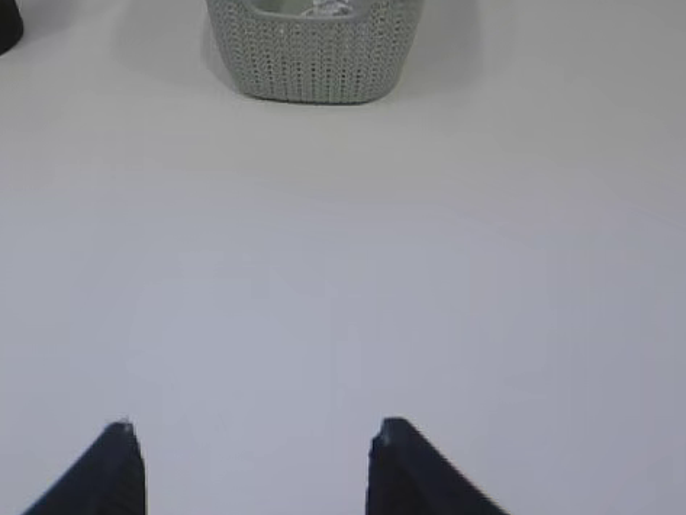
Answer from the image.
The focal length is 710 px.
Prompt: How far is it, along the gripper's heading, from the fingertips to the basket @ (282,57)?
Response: 414 millimeters

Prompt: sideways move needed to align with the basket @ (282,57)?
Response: 29 millimeters right

